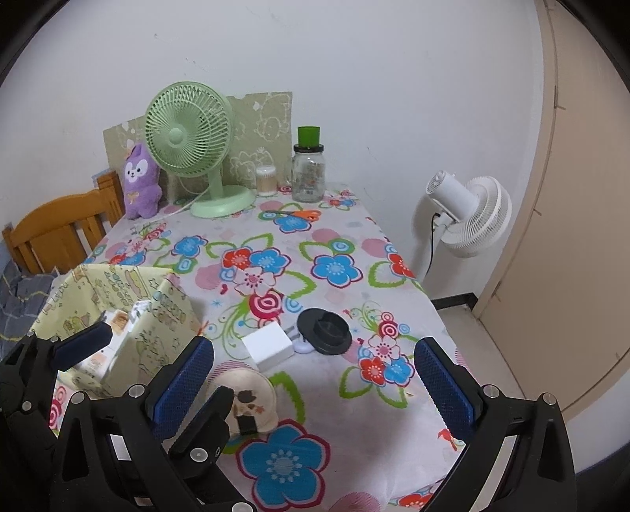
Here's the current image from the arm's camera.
1. Which image direction, right or left, takes a centred tool toward the white fan at pixel (475, 214)?
Right
2. In a depth map coloured red for near and blue for far, would the black round lid at pixel (325, 329) be redder than the white fan at pixel (475, 214)?
Yes
3. Which direction, right or left as seen in the image, should the black round lid at pixel (325, 329) be nudged to get it farther from the white fan at pixel (475, 214)?
Left
4. If a background remover erased everything farther away than the nearer of the white fan at pixel (475, 214) and the black round lid at pixel (325, 329), would the white fan at pixel (475, 214) be erased?
Yes
